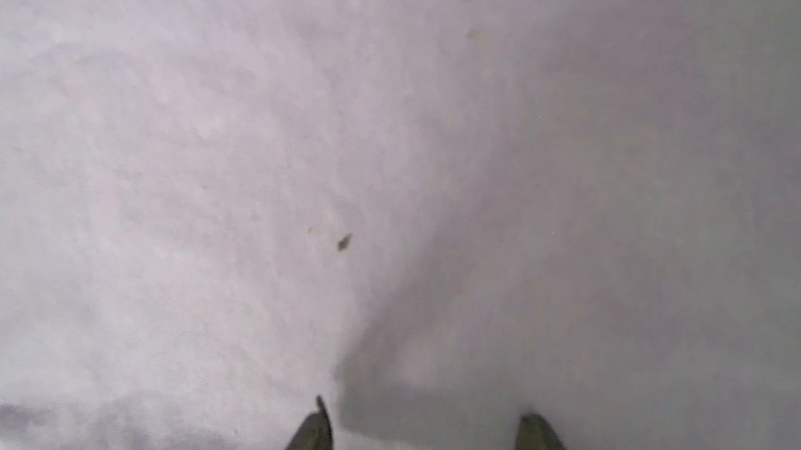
Aligning the fingers with the cloth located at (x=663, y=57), as seen in the wrist camera, takes a vertical move of 6.6 cm up.
The side-to-side move that centers the gripper on the cloth is 4.3 cm right.
In camera coordinates, the cloth has a depth of 8.2 cm.
